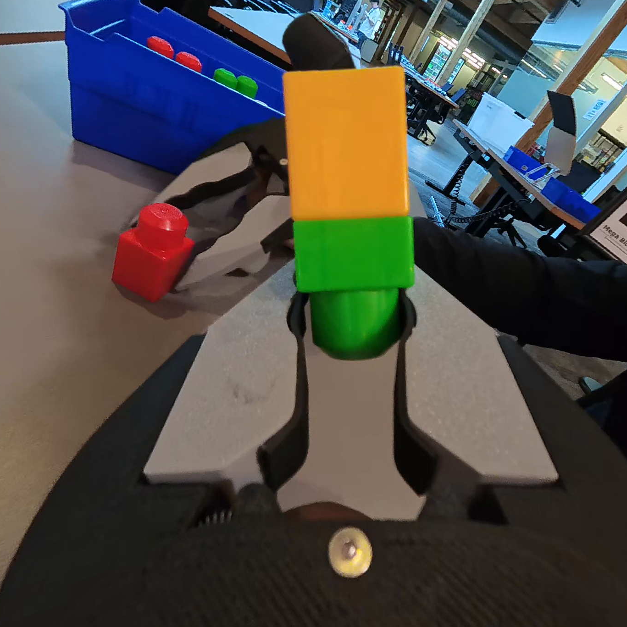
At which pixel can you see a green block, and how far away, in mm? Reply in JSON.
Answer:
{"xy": [352, 253], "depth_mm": 99}

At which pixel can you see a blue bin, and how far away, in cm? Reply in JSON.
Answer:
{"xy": [137, 97], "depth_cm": 32.2}

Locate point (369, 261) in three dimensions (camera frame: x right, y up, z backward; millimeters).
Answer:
(16, 15, -99)

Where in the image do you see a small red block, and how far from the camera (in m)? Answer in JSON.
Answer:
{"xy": [153, 253], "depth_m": 0.234}

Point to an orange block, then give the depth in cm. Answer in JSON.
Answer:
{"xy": [346, 144], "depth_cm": 9.4}

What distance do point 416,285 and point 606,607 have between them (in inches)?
3.14

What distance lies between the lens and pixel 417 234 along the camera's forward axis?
14.91 inches

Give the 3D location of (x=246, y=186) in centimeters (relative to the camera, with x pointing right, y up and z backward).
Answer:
(-5.1, 10.3, -30.1)

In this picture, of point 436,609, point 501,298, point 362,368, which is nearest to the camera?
point 436,609

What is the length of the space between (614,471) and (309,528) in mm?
52

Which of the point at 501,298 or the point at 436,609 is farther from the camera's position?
the point at 501,298

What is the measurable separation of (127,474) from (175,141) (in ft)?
1.163

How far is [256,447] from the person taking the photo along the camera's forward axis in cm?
7.0

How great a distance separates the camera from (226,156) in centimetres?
27.6

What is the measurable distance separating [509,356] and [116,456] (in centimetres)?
8.3

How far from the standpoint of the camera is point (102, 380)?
208 millimetres

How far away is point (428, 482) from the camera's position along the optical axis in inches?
2.79

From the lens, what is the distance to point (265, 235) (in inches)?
10.08

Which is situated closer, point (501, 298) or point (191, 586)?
point (191, 586)

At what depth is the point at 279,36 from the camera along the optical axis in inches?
66.40

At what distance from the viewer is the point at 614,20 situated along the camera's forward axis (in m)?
3.029
